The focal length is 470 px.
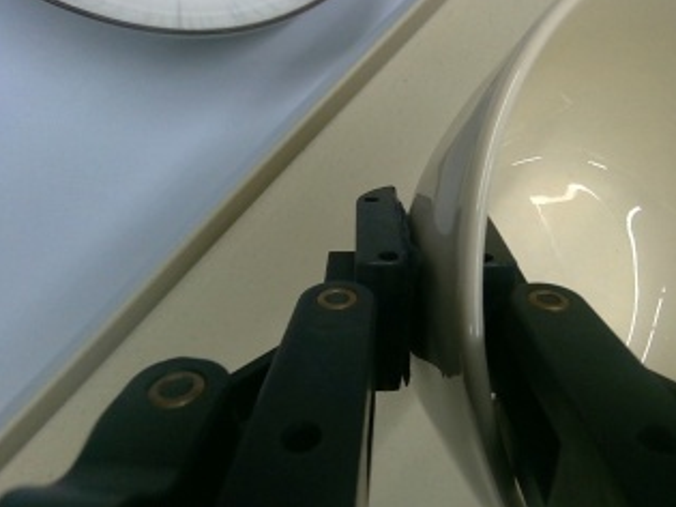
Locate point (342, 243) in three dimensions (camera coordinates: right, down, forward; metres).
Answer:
(0.002, -0.004, 0.193)

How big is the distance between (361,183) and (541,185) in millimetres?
81

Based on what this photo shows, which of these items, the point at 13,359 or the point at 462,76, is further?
the point at 462,76

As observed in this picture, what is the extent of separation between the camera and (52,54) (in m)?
0.179

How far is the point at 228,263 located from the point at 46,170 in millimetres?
71

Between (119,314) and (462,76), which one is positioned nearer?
(119,314)

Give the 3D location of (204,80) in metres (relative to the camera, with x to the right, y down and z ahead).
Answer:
(-0.052, -0.068, 0.189)

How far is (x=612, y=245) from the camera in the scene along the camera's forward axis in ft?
0.450

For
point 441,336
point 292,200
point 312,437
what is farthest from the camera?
point 292,200

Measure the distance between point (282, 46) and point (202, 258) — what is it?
0.094 metres

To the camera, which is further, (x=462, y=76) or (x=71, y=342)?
(x=462, y=76)

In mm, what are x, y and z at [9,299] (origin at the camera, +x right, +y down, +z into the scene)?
(-112, 16, 171)

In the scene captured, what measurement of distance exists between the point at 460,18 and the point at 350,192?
99 mm

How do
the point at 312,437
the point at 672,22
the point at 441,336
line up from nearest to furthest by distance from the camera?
the point at 312,437 < the point at 441,336 < the point at 672,22

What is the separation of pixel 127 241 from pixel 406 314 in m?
0.133

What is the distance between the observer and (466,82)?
20.9cm

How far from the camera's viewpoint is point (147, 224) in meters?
0.181

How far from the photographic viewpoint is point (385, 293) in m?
0.082

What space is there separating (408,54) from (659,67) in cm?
11.5

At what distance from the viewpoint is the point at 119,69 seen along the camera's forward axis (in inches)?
7.22

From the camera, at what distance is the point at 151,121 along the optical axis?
18.4 cm

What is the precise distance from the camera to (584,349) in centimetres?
6.1

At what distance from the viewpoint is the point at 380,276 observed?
0.269ft
